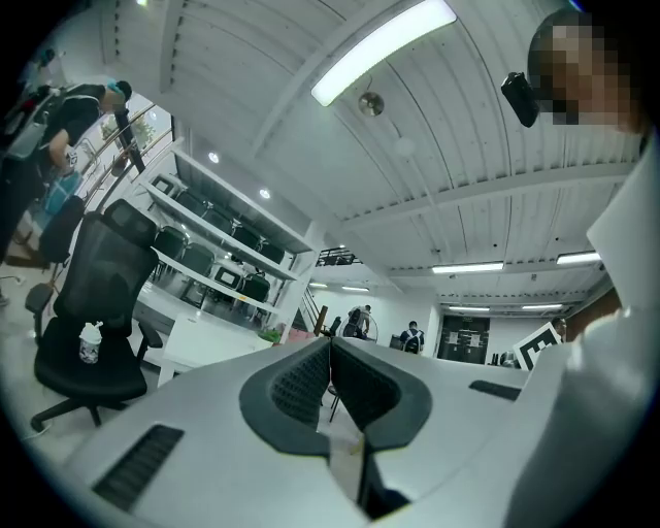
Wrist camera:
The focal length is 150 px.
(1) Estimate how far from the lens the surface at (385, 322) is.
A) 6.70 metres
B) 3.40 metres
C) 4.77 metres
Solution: C) 4.77 metres
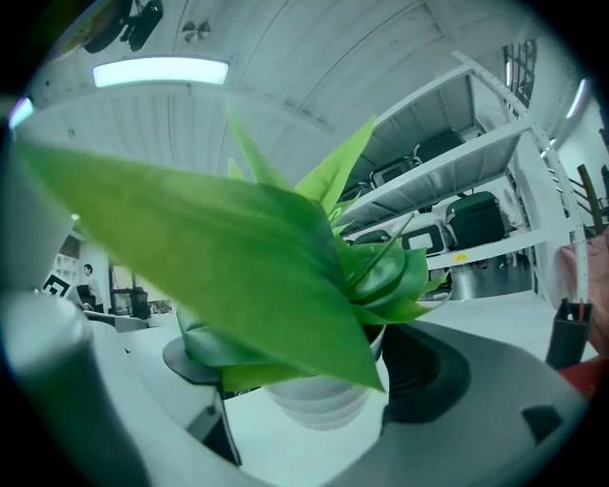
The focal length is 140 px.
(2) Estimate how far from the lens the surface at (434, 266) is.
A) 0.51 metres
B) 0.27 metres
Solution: A) 0.51 metres
